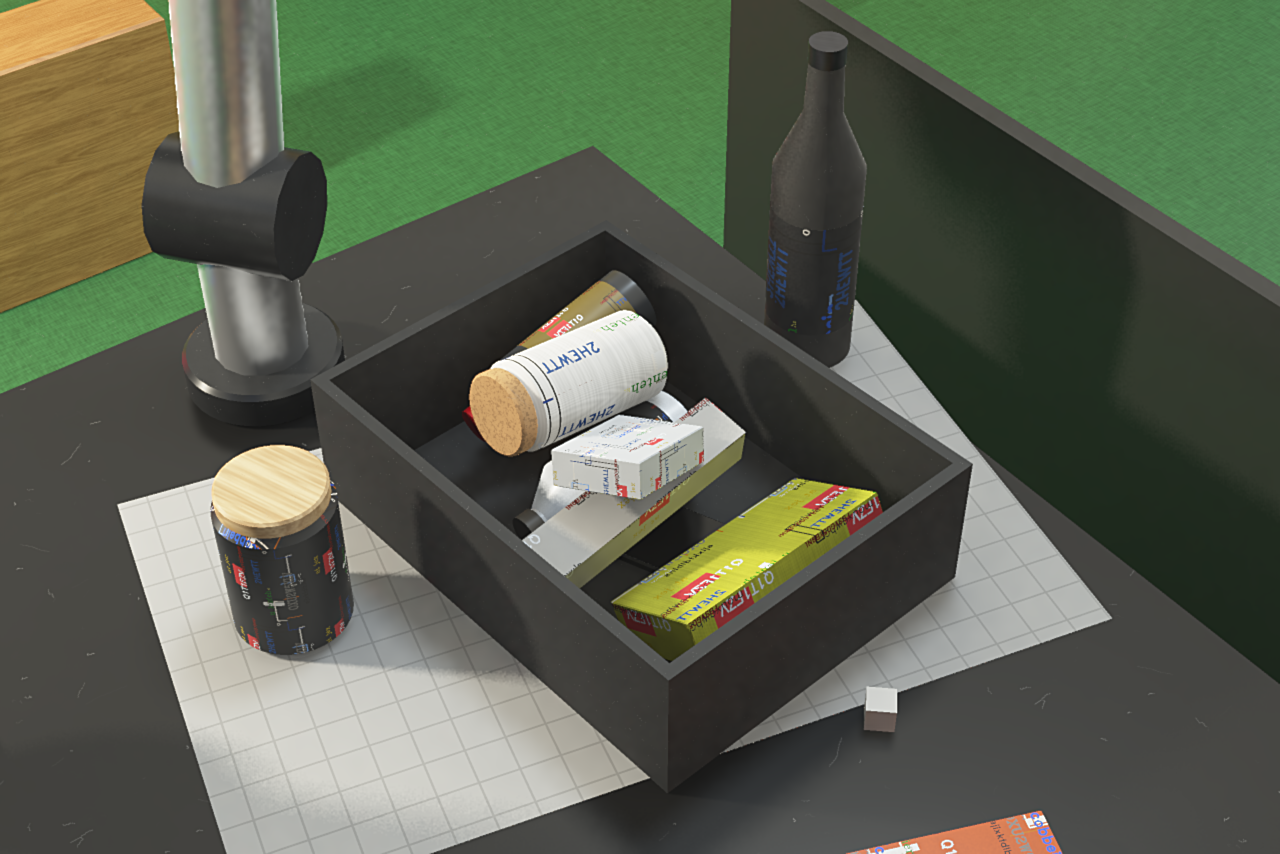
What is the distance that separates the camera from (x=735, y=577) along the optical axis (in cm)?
136.6

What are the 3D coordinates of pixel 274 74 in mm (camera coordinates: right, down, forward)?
(-277, -267, 1453)

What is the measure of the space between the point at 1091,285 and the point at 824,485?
1.170ft

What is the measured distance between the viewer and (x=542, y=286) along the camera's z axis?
157.6cm

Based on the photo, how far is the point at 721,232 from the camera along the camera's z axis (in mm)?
2855

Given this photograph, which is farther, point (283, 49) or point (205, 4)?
point (283, 49)

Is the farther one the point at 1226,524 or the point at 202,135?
the point at 1226,524

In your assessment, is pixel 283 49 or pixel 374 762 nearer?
pixel 374 762

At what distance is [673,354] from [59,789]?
23.58 inches

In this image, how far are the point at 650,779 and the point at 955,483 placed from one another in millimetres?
305

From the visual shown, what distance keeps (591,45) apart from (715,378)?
178.1 centimetres

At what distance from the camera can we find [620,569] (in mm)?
1472

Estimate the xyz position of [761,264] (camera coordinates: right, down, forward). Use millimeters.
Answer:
(132, -176, 2079)

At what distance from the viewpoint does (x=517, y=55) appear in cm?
322.0

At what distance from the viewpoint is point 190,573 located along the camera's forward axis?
1.47m

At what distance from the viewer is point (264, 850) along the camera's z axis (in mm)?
1287

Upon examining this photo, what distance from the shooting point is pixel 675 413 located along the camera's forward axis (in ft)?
4.85
